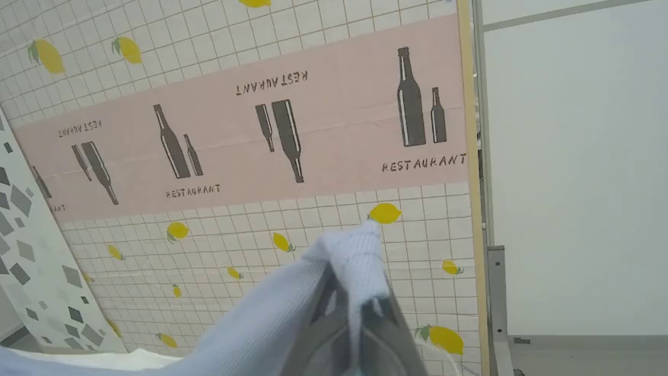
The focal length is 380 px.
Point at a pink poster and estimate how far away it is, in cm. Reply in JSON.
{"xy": [332, 118], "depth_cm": 80.3}
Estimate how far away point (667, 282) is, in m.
0.92
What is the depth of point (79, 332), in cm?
144.3
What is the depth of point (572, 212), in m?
0.92
